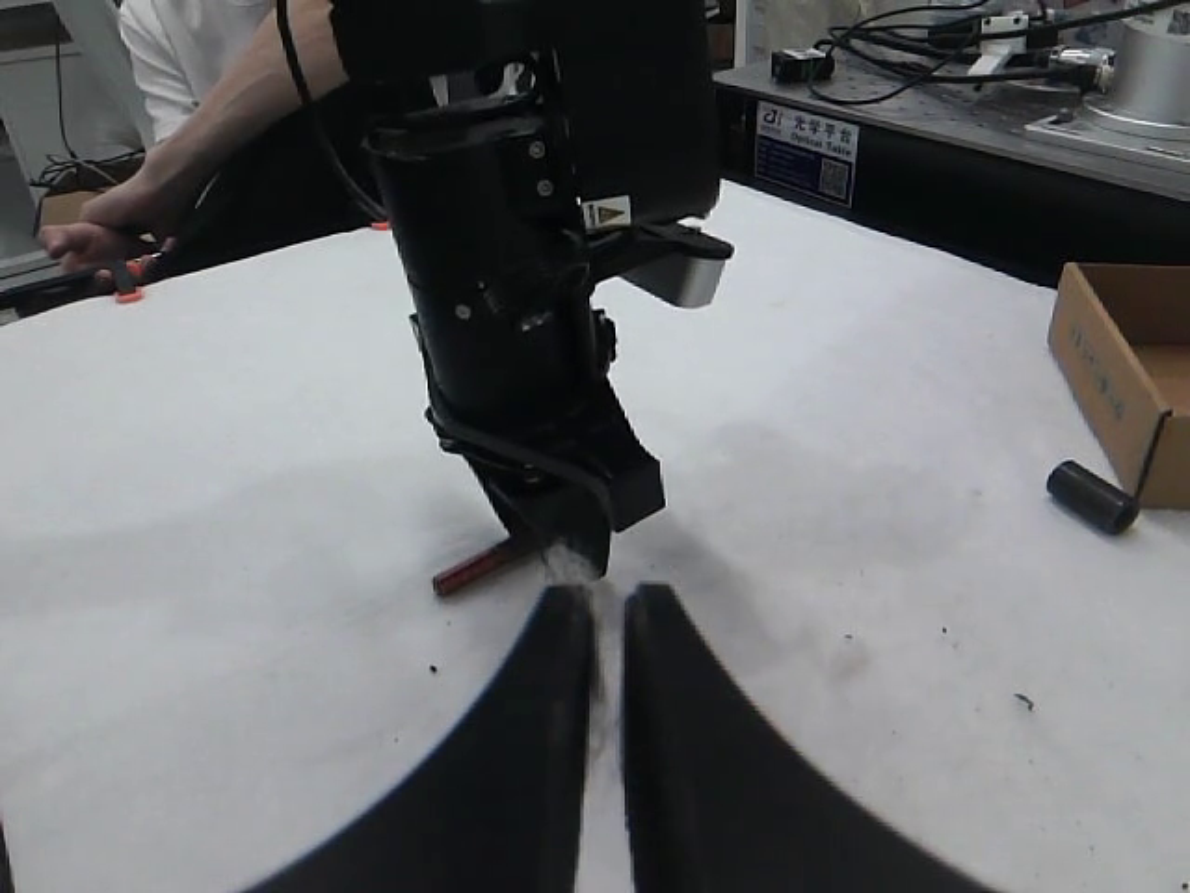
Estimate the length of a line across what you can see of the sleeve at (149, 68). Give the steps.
Actual span ≈ 5.3 cm
Endpoints: (133, 74), (178, 60)
Apparent span = √((178 − 133)² + (74 − 60)²) = 47 px
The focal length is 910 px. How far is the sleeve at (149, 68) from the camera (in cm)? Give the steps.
Distance from the camera = focal length × actual span ÷ apparent span = 910 × 5.3 ÷ 47 = 102.6 cm
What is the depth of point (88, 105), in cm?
250.9
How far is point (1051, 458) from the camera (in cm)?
43.7
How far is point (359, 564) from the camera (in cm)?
39.6
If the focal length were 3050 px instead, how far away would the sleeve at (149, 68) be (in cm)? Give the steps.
Distance from the camera = focal length × actual span ÷ apparent span = 3050 × 5.3 ÷ 47 = 343.9 cm
